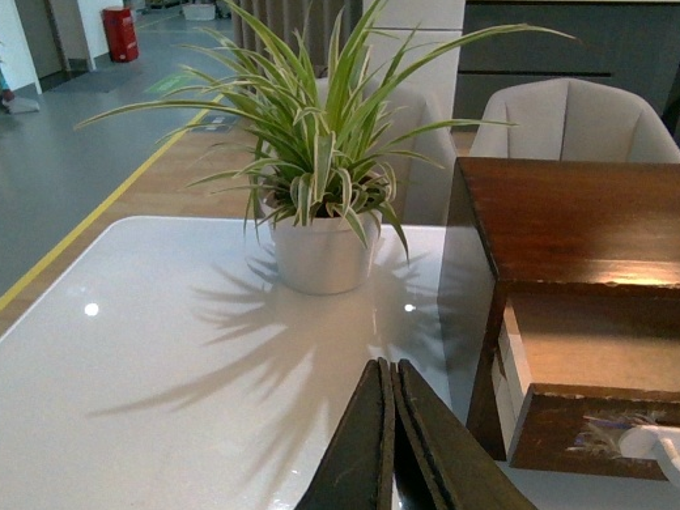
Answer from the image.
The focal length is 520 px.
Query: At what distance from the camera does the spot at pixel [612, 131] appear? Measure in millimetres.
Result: 1140 millimetres.
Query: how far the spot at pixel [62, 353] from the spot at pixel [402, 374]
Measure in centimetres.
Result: 64.4 centimetres.
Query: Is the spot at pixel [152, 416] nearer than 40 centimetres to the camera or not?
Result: No.
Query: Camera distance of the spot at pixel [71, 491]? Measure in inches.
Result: 18.3 inches.
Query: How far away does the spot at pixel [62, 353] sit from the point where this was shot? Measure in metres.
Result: 0.625 metres.
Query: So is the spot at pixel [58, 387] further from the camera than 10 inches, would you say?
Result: Yes.
